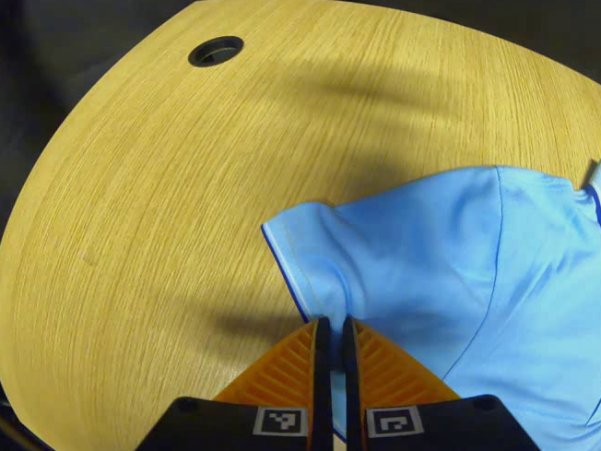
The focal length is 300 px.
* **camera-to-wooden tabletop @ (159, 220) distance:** 0.170 m
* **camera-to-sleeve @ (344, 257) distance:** 0.149 m
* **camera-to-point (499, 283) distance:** 0.134 m
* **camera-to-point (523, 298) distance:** 0.128 m
